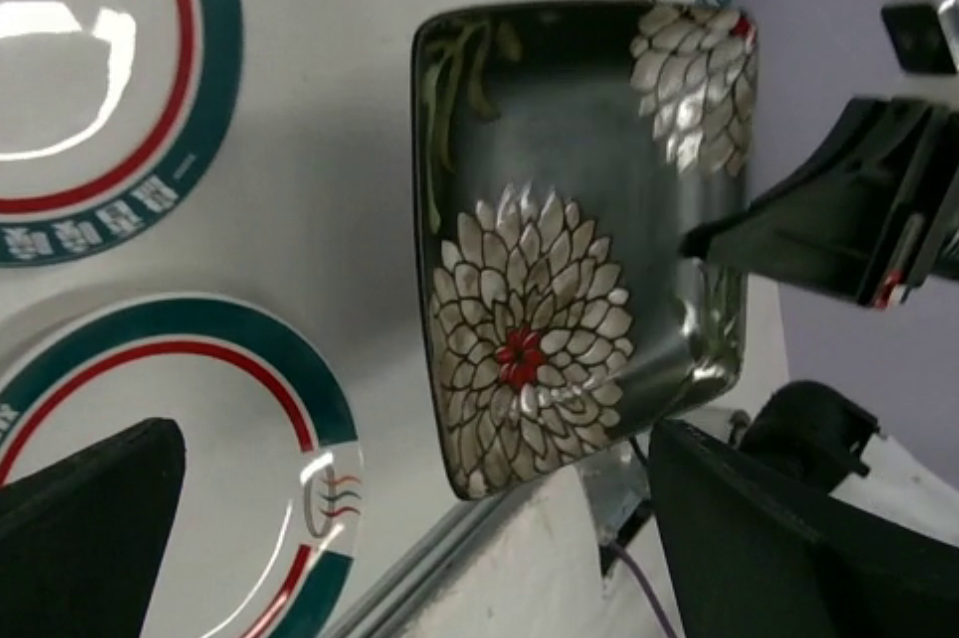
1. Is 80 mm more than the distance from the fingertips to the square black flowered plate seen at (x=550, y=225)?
no
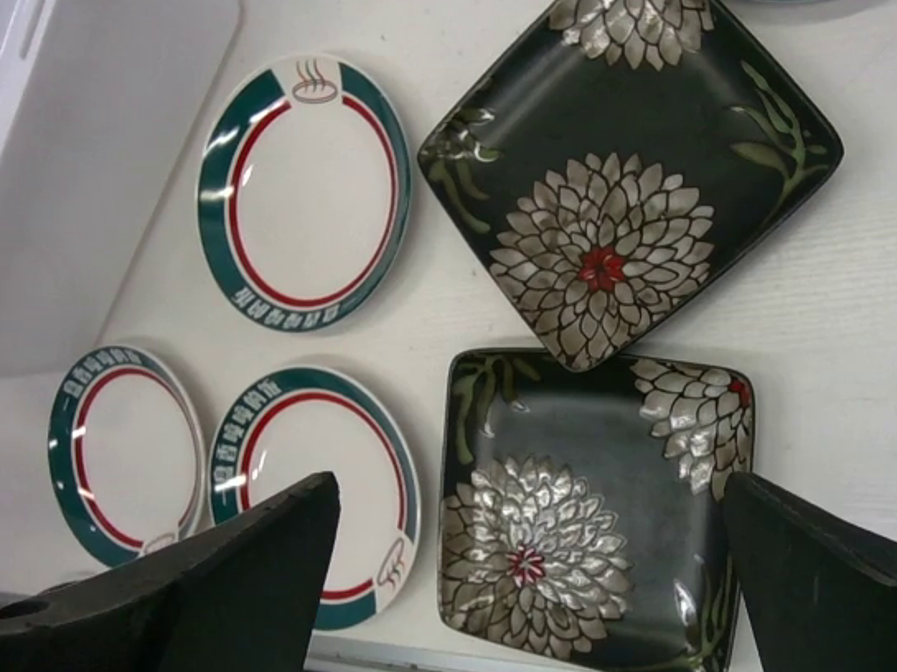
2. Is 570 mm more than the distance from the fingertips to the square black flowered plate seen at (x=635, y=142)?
yes
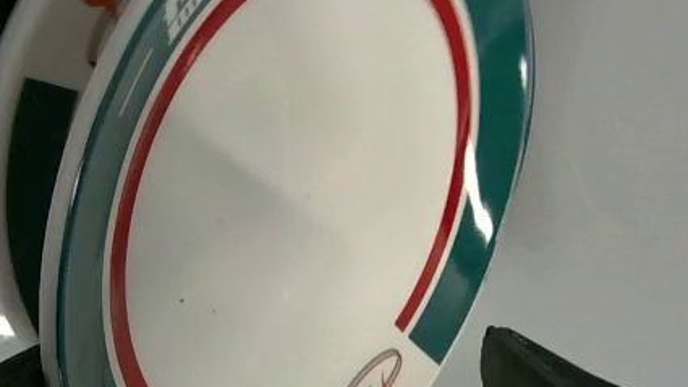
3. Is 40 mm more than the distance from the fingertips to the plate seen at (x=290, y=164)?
no
